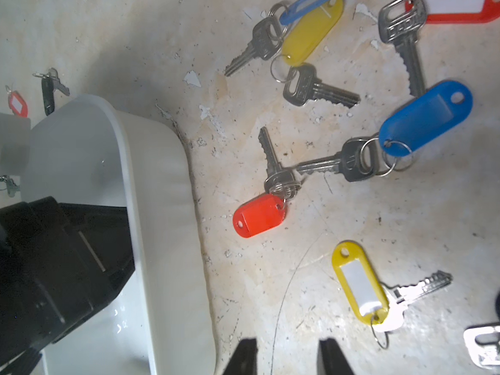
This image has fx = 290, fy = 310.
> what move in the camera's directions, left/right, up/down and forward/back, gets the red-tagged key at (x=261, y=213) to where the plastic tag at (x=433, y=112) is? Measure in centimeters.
right by 9.1, up by 5.2, back by 5.5
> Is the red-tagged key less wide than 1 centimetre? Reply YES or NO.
NO
